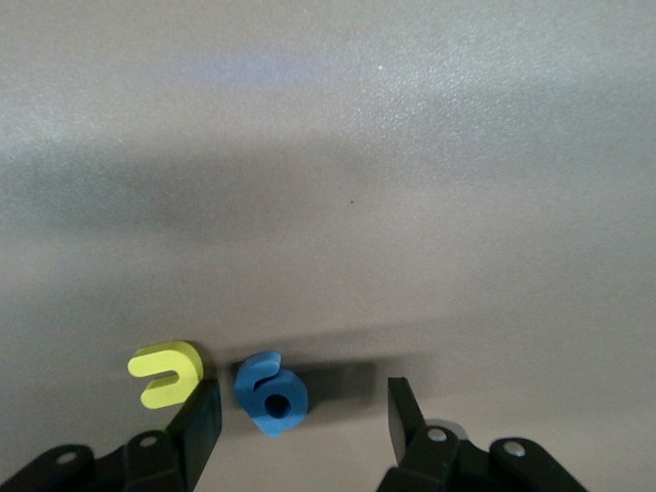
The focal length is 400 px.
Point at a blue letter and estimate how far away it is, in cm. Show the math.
Location: (271, 392)
Endpoints: (244, 361), (297, 424)
Span in the image = sqrt((297 - 244)^2 + (424 - 361)^2) = 82 px
True span: about 3.4 cm
Depth = focal length * true span / span in the image = 400 * 3.4 / 82 = 16.6 cm
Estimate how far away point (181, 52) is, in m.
0.129
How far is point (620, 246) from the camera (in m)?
0.158
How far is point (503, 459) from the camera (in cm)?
9.8
